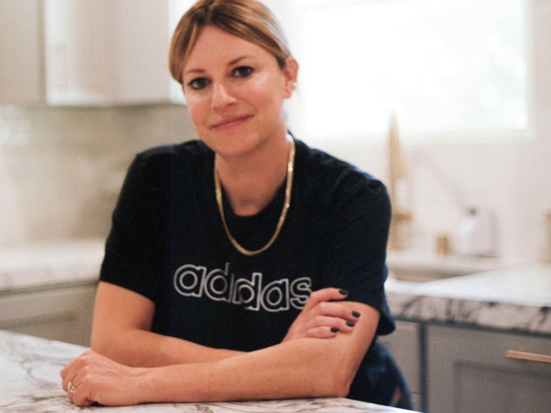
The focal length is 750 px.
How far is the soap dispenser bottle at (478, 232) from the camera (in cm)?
268.0
